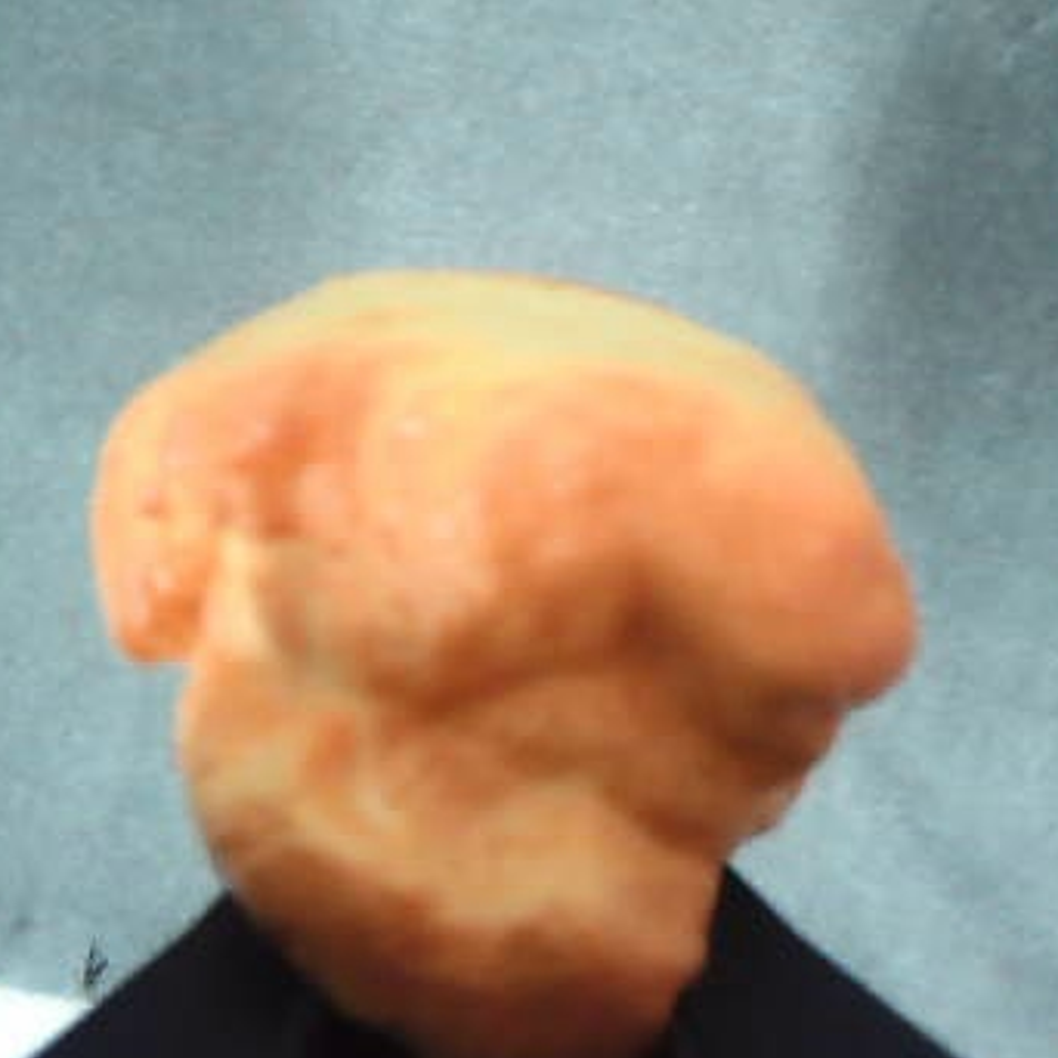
[INFO] the bread real width (inches): 1.8
[INFO] the bread observed depth (inches): 2.8
